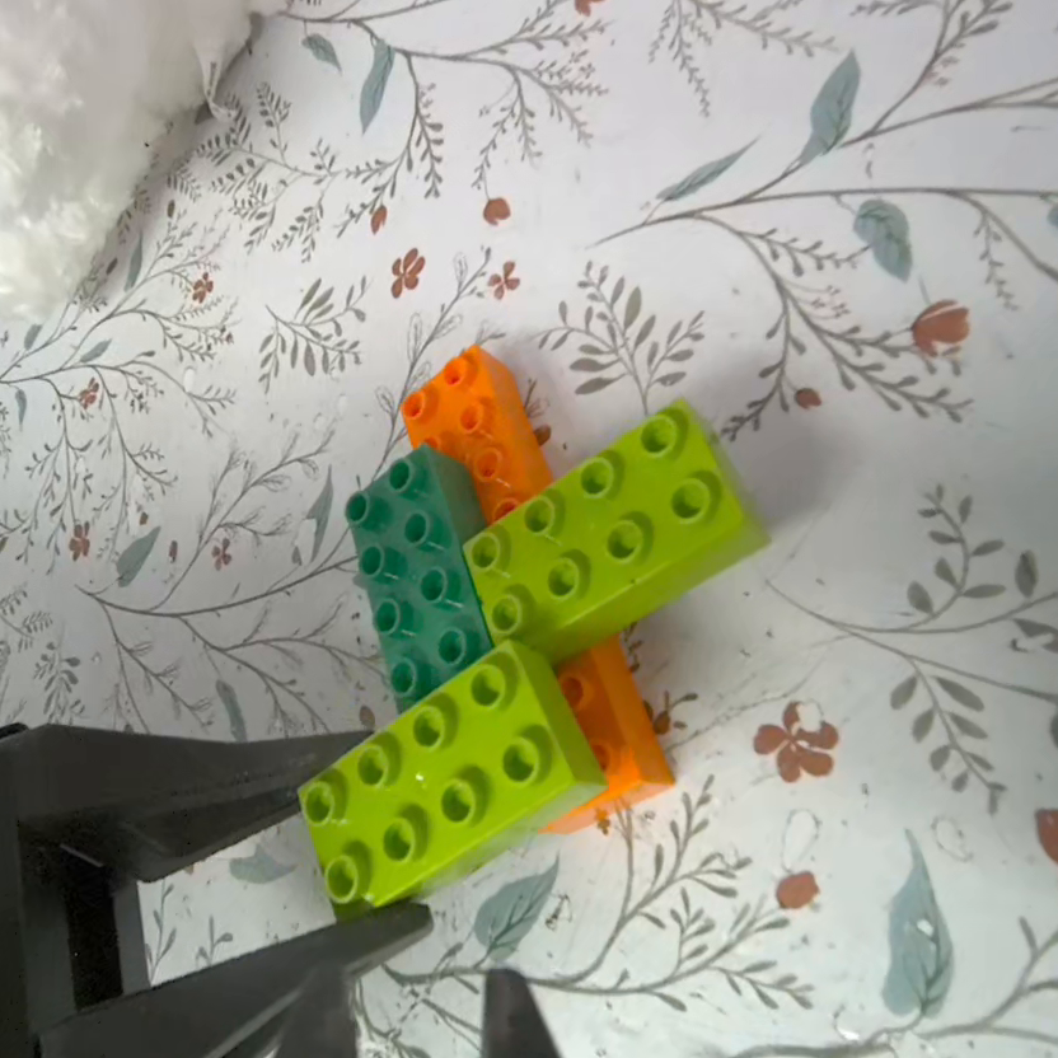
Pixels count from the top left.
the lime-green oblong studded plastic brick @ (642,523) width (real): 3.6 centimeters
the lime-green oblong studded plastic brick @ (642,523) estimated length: 6.3 centimeters
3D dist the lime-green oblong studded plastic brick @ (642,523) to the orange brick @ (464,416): 7.2 centimeters
